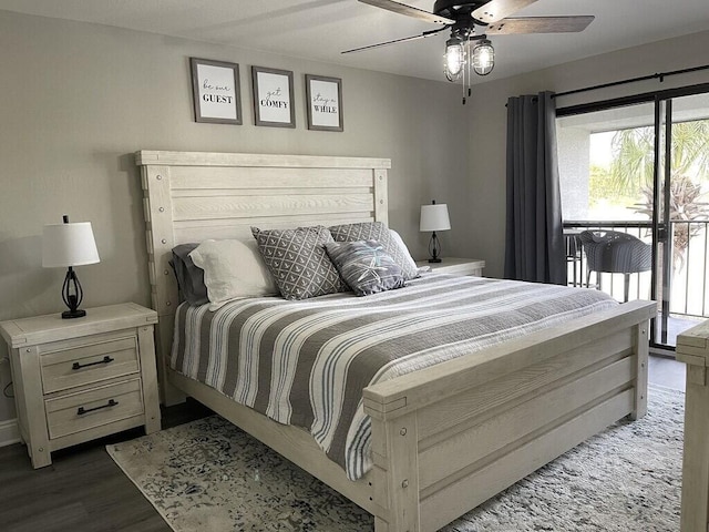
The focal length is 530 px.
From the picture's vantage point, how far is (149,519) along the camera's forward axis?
6.98 feet

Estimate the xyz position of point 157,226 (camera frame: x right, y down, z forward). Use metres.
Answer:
(-1.20, -0.24, 3.22)

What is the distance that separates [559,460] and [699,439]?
3.84ft

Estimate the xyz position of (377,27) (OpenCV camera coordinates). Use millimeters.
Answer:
(143, -1501, 3320)

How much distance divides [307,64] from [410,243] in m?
1.77

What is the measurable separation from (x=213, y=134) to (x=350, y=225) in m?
1.11

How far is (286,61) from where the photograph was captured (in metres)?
3.84

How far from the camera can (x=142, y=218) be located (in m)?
3.27

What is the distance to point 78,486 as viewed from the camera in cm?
242

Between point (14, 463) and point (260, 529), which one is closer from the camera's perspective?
point (260, 529)

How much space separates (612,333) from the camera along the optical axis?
2.55 m

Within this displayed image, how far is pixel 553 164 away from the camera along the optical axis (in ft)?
14.5

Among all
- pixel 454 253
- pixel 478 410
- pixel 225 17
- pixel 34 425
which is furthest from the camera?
pixel 454 253

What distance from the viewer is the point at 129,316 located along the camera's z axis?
2811mm

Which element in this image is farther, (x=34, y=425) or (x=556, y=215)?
(x=556, y=215)

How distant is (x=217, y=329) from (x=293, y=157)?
60.3 inches

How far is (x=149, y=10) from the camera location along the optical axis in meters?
2.88

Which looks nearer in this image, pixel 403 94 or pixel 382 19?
pixel 382 19

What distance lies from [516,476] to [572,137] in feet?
10.6

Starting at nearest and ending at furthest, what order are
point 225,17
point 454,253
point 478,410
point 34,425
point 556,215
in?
point 478,410 → point 34,425 → point 225,17 → point 556,215 → point 454,253

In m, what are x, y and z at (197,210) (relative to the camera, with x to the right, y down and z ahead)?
(-1.01, -0.36, 3.39)

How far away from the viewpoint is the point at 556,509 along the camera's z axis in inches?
81.9

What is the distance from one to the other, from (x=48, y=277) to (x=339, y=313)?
5.68 feet
